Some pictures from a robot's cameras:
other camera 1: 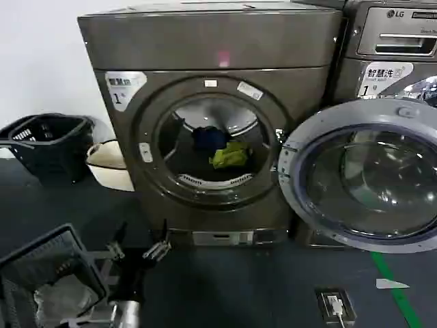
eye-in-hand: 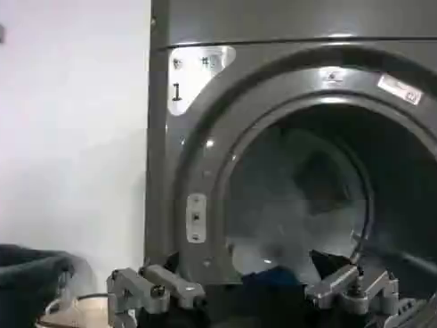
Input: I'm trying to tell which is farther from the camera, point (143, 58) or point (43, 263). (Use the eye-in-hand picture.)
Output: Point (143, 58) is deeper.
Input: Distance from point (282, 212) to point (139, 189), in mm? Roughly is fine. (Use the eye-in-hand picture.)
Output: My estimate is 48mm.
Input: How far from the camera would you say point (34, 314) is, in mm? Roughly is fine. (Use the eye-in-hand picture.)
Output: Approximately 82mm.
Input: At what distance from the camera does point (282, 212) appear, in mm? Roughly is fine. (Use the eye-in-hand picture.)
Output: 89mm, roughly.
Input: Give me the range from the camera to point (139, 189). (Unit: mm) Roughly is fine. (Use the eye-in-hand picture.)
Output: Depth: 100mm.
